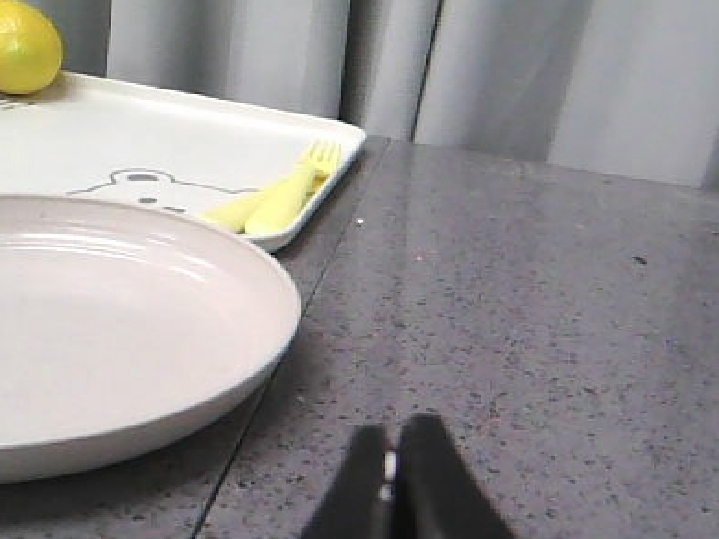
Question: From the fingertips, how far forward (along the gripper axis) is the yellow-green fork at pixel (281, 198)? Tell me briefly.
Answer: Around 37.5 centimetres forward.

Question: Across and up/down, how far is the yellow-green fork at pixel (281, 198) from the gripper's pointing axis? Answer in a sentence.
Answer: The gripper should go 6.2 centimetres to the left and 8.0 centimetres down.

